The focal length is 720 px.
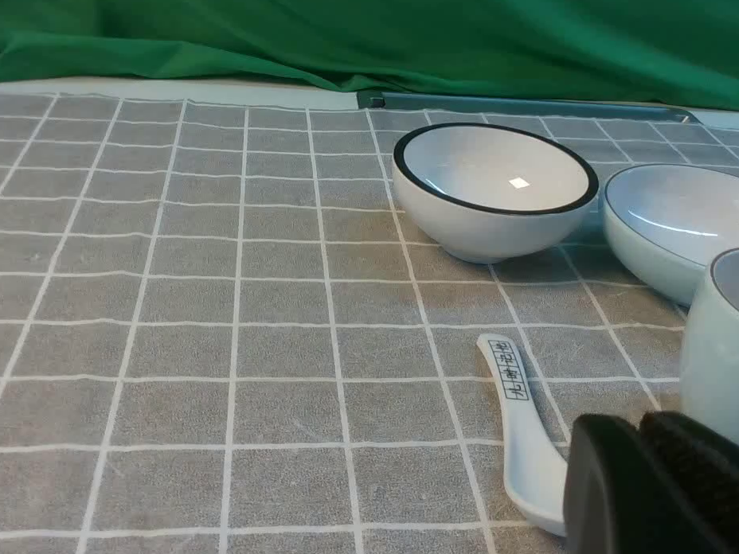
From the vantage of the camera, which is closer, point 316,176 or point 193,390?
point 193,390

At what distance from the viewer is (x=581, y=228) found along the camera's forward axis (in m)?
0.46

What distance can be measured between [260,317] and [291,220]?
97mm

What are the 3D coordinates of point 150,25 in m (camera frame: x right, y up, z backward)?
(-0.181, 0.209, -0.596)

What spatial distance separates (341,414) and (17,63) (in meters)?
0.43

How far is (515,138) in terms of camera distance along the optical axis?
44.5 cm

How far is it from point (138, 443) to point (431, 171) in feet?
0.78

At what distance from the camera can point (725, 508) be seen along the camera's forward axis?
3.55 inches

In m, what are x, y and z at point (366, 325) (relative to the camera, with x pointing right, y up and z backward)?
(-0.001, -0.024, -0.358)

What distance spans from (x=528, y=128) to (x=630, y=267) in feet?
0.71

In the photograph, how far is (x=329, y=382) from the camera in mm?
322

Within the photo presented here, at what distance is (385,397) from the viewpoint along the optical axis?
318 mm

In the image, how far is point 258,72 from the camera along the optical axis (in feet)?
1.99

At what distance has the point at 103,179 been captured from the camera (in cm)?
44.9

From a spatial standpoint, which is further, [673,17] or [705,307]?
[673,17]

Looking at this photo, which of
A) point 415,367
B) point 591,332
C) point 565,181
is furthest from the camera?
point 565,181

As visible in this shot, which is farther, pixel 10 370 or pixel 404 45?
pixel 404 45

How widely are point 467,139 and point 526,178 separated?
44 millimetres

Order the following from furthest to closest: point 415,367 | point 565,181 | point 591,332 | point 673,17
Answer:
1. point 673,17
2. point 565,181
3. point 591,332
4. point 415,367

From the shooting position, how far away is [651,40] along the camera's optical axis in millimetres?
642

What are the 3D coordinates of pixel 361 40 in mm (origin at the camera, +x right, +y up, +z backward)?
(-7, 201, -616)

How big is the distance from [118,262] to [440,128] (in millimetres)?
205

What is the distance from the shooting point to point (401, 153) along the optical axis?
0.41 metres
